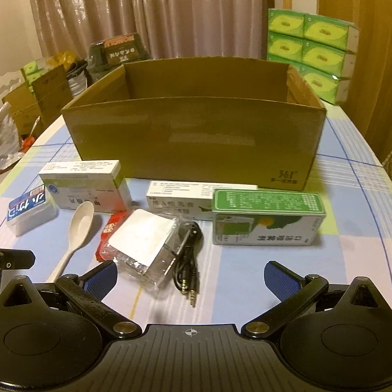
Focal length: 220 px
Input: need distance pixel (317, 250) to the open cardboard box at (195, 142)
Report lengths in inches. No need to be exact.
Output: 8 inches
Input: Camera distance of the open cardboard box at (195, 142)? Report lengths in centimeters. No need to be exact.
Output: 26 centimeters
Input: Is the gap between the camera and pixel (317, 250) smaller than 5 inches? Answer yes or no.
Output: no
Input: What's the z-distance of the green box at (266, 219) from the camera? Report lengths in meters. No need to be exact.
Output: 0.21 meters
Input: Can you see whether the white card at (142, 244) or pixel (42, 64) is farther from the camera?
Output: pixel (42, 64)
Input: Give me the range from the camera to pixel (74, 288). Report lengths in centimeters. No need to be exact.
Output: 7 centimeters
